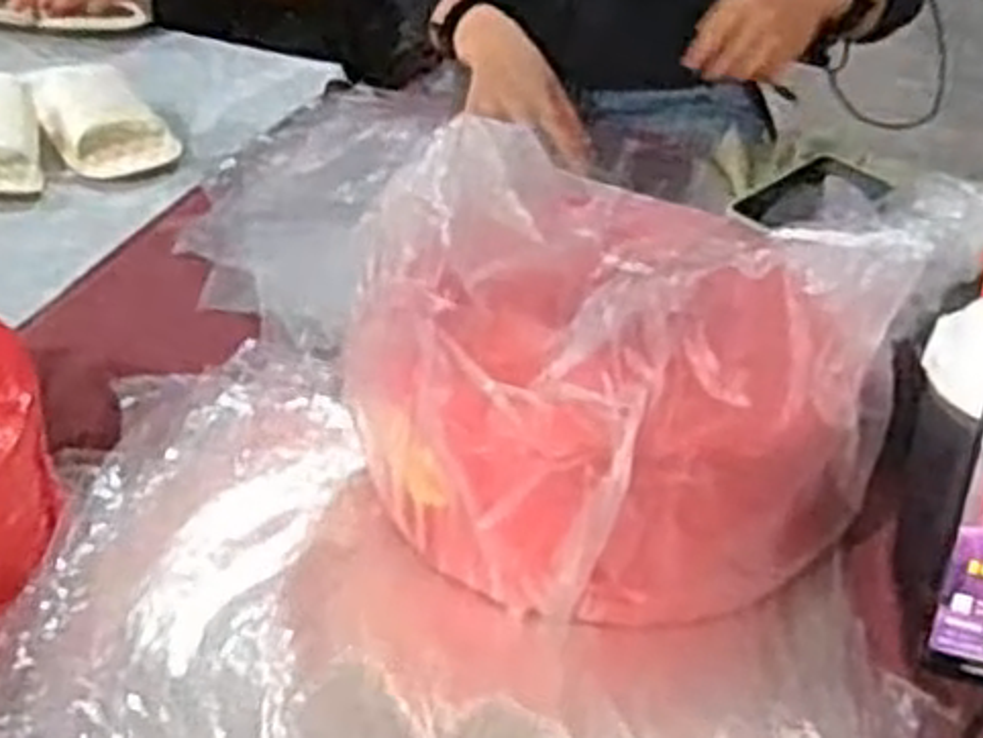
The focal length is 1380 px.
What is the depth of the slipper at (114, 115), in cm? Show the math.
Edges: (27, 75), (180, 156)
Real span parallel to the image plane ≈ 15.4 cm
Apparent span = √((180 − 27)² + (156 − 75)²) = 173 px
Distance = focal length × real span ÷ apparent span = 1380 × 15.4 ÷ 173 = 122.8 cm
